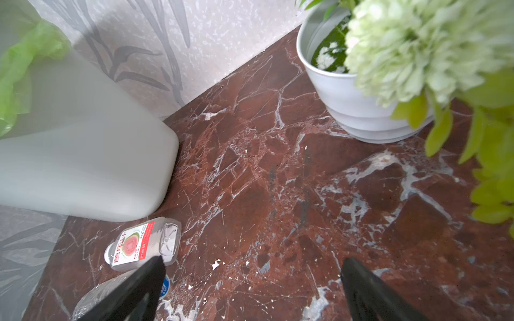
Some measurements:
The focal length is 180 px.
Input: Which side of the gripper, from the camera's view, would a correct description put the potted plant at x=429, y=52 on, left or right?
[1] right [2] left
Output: [1]
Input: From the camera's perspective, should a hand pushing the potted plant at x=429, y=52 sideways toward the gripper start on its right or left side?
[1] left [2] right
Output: [2]
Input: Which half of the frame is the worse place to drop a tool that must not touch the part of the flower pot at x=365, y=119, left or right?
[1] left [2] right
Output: [2]
